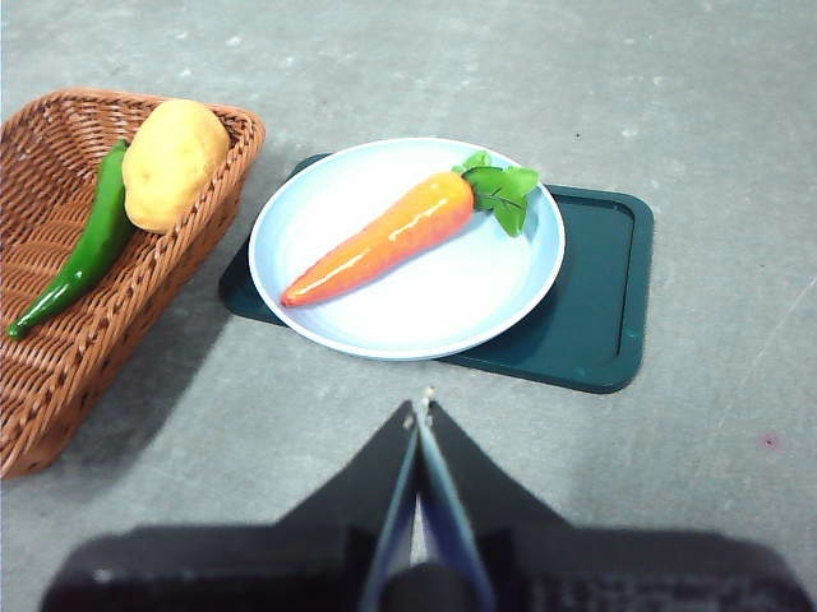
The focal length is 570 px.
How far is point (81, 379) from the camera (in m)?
0.271
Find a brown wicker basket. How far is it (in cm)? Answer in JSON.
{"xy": [60, 369], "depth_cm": 26.7}
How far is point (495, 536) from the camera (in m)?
0.066
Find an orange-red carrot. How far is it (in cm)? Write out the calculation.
Location: (438, 207)
Endpoints: (291, 305), (470, 186)
Apparent span = sqrt((470 - 291)**2 + (305 - 186)**2) = 215 px
Real span ~ 13.5 cm
Depth = focal length * real span / apparent span = 570 * 13.5 / 215 = 35.8 cm
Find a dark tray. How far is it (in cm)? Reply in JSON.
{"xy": [580, 341], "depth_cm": 33.4}
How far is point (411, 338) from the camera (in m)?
0.338
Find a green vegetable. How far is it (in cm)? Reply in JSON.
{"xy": [109, 230], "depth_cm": 36.8}
